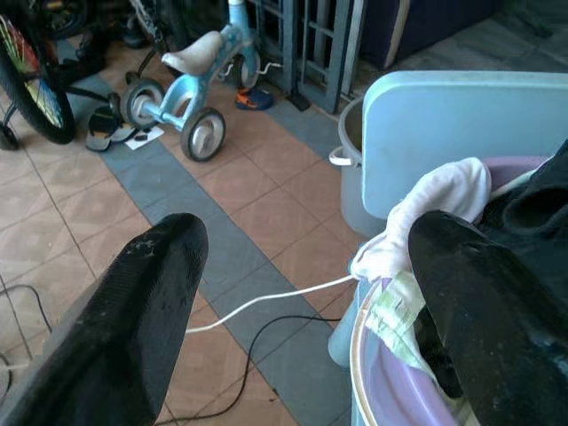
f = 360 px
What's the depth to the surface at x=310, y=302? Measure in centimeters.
Close to 88.4 cm.
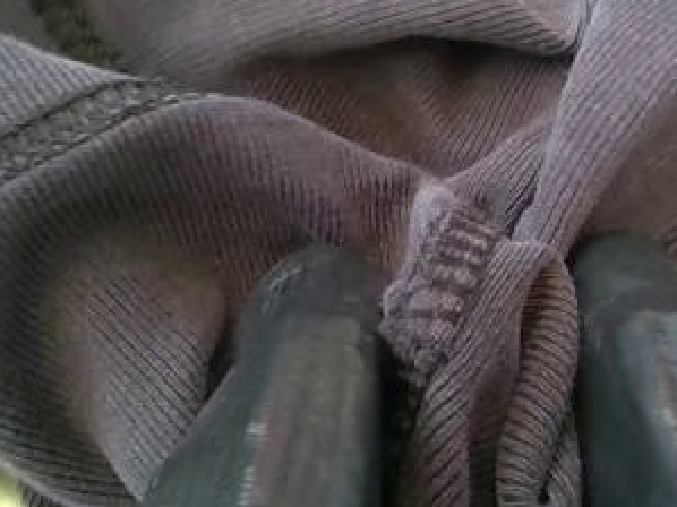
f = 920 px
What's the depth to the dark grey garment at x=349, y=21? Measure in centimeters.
Close to 10.7 cm.
